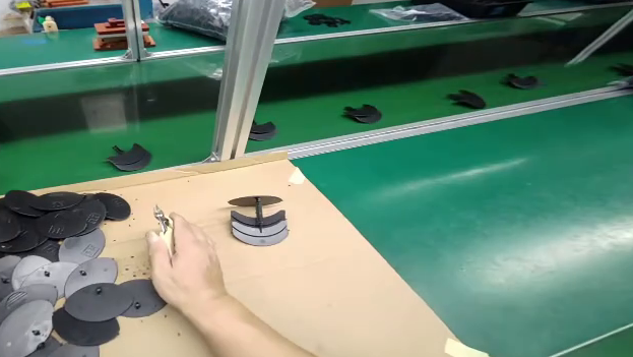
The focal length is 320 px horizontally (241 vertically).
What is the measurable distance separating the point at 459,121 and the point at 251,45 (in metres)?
0.61

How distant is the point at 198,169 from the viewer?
502mm

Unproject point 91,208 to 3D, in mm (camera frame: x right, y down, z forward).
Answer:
(-296, 61, 374)

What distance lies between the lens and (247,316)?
32.1 centimetres

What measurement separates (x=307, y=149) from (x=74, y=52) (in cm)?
113.3

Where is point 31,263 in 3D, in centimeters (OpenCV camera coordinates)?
(-31.8, 14.2, 28.9)

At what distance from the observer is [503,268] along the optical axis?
0.56 m

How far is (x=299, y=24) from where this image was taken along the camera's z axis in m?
1.28

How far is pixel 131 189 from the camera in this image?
0.44 metres

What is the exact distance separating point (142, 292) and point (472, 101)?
35.46 inches

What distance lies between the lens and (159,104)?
4.670ft

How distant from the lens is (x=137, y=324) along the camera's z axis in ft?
1.03

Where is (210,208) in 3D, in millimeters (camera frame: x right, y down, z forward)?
(-143, 60, 455)

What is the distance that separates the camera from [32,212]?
13.38 inches

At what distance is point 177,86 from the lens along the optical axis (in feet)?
4.18
